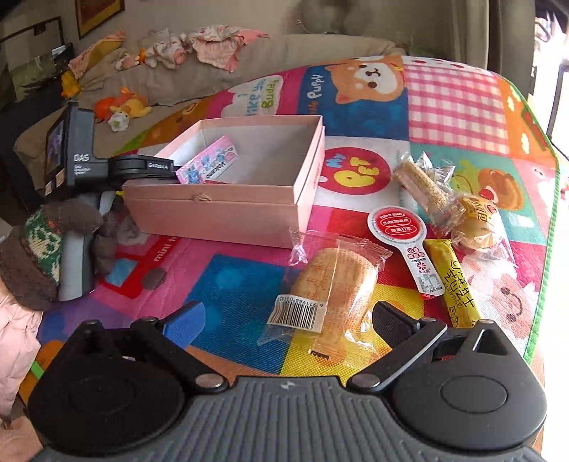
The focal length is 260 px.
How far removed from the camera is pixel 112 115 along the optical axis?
943 millimetres

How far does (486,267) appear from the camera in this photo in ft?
0.70

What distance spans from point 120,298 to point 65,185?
0.12m

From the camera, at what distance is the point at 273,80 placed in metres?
0.47

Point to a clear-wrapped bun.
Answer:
(333, 280)

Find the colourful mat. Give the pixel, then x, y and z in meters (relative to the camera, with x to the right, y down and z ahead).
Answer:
[235,283], at (-0.046, 0.039, 0.227)

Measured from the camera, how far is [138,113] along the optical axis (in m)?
1.08

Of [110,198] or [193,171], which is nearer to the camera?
[110,198]

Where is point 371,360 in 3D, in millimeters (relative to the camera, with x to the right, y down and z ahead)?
(60, 86, 168)

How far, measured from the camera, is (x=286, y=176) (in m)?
0.35

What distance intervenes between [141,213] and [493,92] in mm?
607

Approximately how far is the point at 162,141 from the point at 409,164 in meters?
0.51

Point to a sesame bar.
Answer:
(423, 185)

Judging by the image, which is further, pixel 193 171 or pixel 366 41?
pixel 366 41

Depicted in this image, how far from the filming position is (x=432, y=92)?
1.194 feet

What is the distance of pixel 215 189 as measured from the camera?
0.727 feet

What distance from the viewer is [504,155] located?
12.86 inches

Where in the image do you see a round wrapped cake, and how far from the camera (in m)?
(477,221), 0.212 m

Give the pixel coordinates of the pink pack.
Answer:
(209, 166)

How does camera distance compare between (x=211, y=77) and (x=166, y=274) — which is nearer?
(x=166, y=274)

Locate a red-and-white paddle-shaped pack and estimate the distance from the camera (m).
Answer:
(402, 231), 0.238 m

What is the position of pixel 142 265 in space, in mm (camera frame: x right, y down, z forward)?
(-153, 28, 248)

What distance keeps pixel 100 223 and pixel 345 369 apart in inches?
9.83
